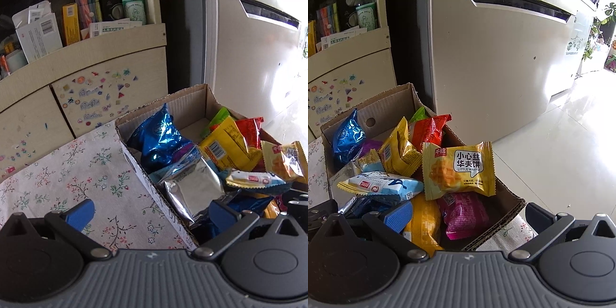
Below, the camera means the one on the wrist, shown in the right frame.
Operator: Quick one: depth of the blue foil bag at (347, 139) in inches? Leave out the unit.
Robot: 9.1
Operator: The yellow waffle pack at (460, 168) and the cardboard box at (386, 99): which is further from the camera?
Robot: cardboard box
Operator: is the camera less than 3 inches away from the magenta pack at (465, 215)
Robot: Nope
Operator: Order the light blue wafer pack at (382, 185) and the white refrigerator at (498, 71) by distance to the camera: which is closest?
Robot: light blue wafer pack
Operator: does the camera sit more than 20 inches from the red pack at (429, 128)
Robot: Nope
